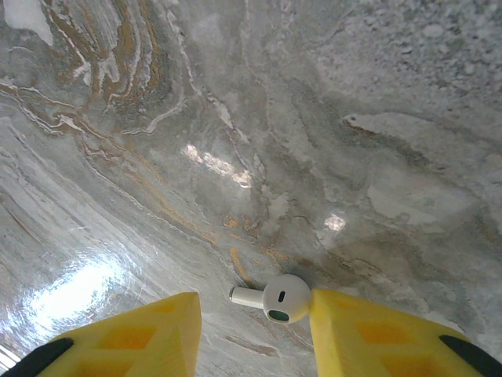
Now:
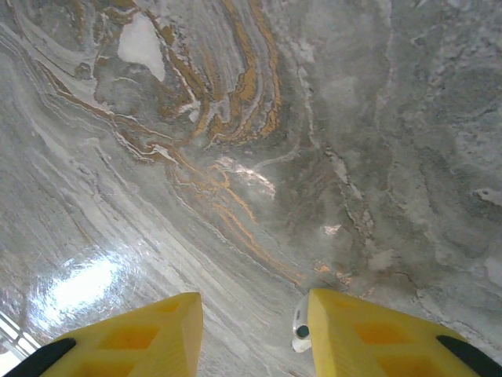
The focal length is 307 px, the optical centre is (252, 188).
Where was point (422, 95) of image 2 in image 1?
[278, 23]
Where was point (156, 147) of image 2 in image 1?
[62, 117]
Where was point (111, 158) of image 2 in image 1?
[25, 136]
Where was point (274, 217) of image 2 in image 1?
[178, 176]
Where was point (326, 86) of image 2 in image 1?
[194, 28]
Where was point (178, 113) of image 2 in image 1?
[73, 78]
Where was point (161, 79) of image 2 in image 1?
[51, 43]
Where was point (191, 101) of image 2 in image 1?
[82, 63]
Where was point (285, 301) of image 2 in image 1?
[206, 263]
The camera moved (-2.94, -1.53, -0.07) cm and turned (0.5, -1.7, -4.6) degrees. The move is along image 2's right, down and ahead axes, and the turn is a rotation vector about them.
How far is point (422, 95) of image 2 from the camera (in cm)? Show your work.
Match in image 1: (278, 23)
Lens distortion: small
With the camera's turn undone = (278, 23) rotated by (-0.5, 1.7, 4.6) degrees = (300, 29)
Shift in x = 300 − 422 = -122 px
Pixels from centre = 300 − 252 = 48 px
Depth = (focal length × move right − pixels from centre × move ahead) / shift = (307 × (-2.94) − 48 × (-0.07)) / (-122) = (-902.58 − (-3.36)) / (-122) = -899.22 / (-122) = 7.4 cm
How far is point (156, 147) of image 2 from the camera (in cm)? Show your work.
Match in image 1: (62, 117)
Lens distortion: small
With the camera's turn undone = (62, 117) rotated by (-0.5, 1.7, 4.6) degrees = (81, 107)
Shift in x = 81 − 156 = -75 px
Pixels from centre = 81 − 252 = -171 px
Depth = (focal length × move right − pixels from centre × move ahead) / shift = (307 × (-2.94) − (-171) × (-0.07)) / (-75) = (-902.58 − 11.97) / (-75) = -914.55 / (-75) = 12.2 cm
